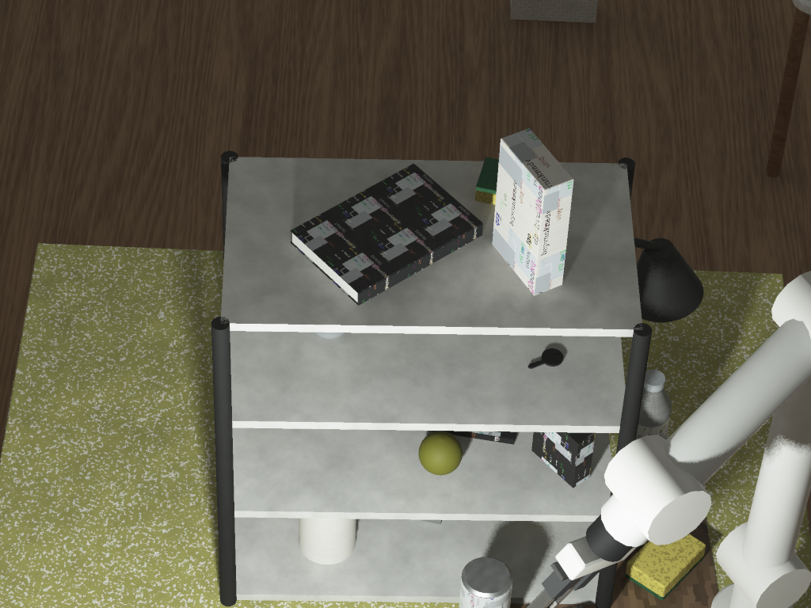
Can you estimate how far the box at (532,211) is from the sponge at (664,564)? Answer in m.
0.67 meters
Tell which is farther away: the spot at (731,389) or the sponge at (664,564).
the sponge at (664,564)
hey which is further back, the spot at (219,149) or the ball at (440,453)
the spot at (219,149)
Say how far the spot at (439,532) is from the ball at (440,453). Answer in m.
0.23 meters
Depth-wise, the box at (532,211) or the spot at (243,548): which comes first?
the box at (532,211)
